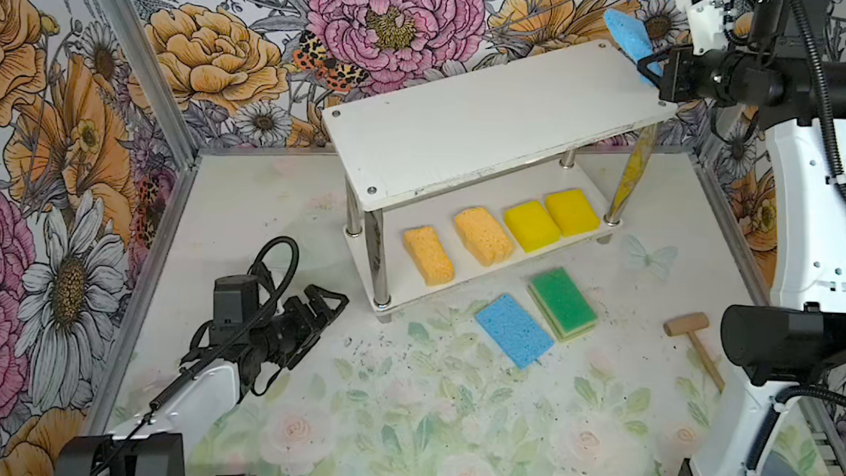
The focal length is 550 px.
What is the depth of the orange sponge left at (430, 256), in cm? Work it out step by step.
Actual size ≈ 12.3 cm
Endpoints: (413, 226), (446, 285)
Apparent size = sqrt((446 - 413)^2 + (285 - 226)^2) = 68 px
Distance = focal length * actual size / apparent size = 550 * 12.3 / 68 = 99.5 cm
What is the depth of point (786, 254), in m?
0.53
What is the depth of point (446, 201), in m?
1.08
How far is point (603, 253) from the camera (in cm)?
106.7
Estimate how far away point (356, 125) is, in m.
0.80
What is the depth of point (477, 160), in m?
0.75
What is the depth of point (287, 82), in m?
1.15
